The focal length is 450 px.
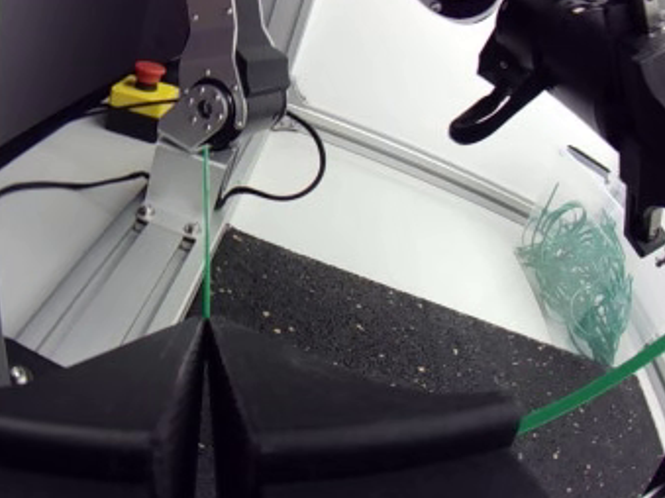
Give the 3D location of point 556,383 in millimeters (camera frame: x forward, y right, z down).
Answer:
(420, 246, 143)

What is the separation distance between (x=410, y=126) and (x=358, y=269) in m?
0.38

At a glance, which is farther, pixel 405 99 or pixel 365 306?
pixel 405 99

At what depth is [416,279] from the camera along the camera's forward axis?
1.608ft

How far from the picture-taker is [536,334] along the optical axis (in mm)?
507

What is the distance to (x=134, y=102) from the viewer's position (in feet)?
1.57

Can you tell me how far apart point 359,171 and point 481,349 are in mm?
352

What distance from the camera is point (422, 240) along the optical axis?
573 mm

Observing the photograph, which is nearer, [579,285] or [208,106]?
[208,106]

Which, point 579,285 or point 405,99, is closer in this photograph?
point 579,285

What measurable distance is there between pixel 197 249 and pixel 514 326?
0.38 m

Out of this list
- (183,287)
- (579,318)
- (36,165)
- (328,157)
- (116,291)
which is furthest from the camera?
(328,157)

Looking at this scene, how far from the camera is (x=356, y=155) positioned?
72.2cm

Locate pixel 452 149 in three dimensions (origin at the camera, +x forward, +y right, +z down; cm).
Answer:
(76.1, 21.8, -16.7)

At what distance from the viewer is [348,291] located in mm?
401

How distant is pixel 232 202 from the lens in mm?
414

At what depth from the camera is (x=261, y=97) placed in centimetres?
31.1

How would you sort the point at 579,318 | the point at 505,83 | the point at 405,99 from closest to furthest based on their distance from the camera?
the point at 505,83 < the point at 579,318 < the point at 405,99

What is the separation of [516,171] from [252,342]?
0.80 metres

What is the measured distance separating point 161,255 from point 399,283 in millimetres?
256

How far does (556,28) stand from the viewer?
0.596ft

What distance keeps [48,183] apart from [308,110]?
449 mm

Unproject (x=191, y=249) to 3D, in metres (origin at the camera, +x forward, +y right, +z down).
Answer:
(0.322, -0.105, 0.001)
